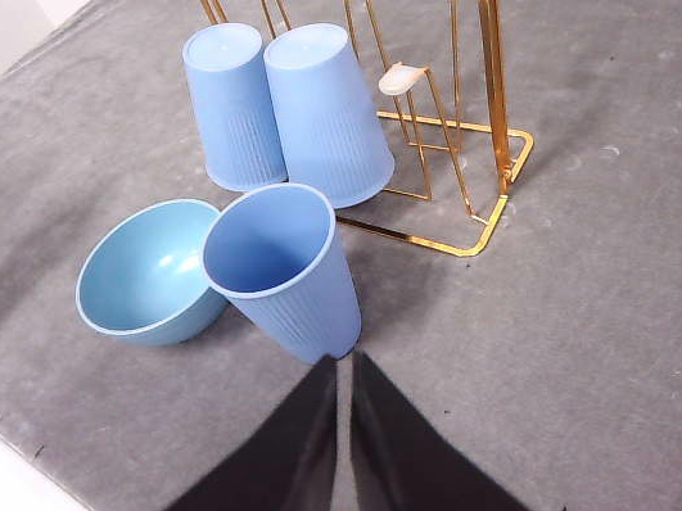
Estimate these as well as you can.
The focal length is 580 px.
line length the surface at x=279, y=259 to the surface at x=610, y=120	0.28 m
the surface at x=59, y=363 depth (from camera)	0.46 m
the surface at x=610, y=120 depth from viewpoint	0.45 m
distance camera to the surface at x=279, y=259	0.38 m
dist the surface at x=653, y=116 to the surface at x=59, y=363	0.50 m
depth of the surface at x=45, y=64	0.80 m
